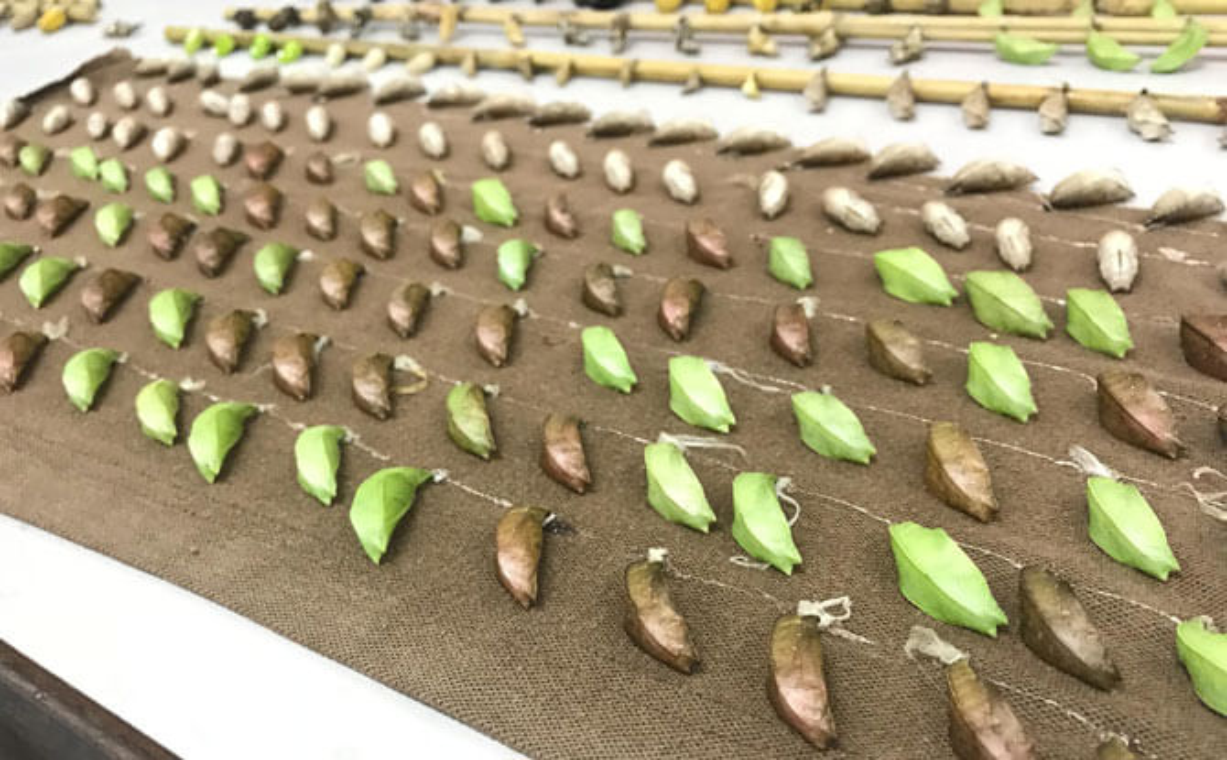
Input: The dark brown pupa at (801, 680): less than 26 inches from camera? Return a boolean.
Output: True
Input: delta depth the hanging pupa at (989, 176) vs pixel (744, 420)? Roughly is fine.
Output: 3 inches.
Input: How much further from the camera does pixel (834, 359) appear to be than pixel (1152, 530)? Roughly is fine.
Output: 3 inches.
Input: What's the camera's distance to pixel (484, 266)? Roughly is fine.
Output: 18 inches.
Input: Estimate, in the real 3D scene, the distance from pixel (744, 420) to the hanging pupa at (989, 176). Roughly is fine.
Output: 6 inches.
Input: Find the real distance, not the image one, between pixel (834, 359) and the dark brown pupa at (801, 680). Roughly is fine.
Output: 5 inches.
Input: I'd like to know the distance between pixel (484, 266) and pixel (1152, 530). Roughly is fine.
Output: 10 inches.
